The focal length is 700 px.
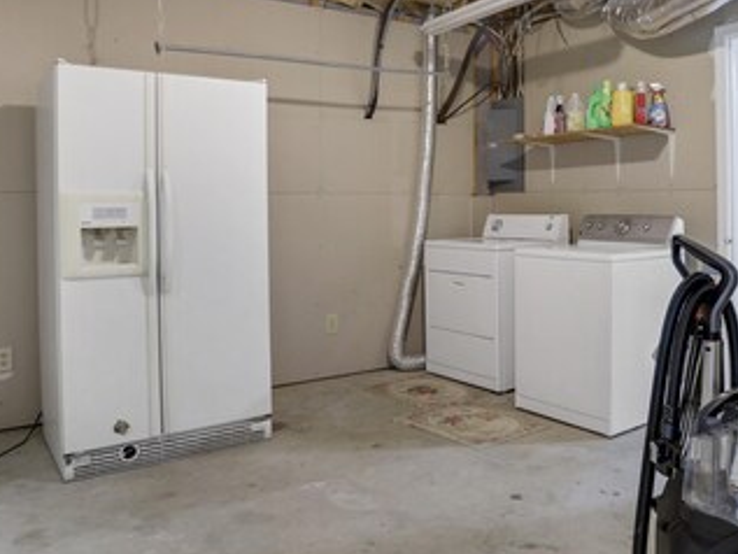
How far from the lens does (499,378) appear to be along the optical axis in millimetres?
4105

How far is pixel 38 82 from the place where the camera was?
393 centimetres

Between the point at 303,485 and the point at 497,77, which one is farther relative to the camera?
the point at 497,77

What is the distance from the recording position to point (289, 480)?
3123 millimetres

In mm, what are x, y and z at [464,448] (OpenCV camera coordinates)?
(459, 784, 3316)

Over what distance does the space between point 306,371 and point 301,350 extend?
5.4 inches

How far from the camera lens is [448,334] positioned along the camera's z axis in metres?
4.49

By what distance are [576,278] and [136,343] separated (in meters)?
2.03

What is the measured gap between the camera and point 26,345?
404cm

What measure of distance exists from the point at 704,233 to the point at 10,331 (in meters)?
3.63

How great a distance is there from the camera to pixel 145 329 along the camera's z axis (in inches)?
133

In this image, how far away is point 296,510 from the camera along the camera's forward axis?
282 cm

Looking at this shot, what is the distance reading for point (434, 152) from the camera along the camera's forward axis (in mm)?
4789

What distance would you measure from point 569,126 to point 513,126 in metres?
0.64

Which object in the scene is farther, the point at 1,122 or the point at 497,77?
the point at 497,77

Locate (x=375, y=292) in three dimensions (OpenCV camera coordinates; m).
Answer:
(0.08, 0.09, 4.86)

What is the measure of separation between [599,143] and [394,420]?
207 cm

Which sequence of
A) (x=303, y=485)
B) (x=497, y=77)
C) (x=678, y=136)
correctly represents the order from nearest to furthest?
(x=303, y=485)
(x=678, y=136)
(x=497, y=77)

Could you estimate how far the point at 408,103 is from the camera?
4832 millimetres

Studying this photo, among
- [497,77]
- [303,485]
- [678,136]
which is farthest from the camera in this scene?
[497,77]

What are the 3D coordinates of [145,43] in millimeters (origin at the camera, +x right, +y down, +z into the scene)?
(-1201, -1309, 4112)

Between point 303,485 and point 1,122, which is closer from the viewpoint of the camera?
point 303,485

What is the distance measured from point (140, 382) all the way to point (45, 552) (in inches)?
33.1
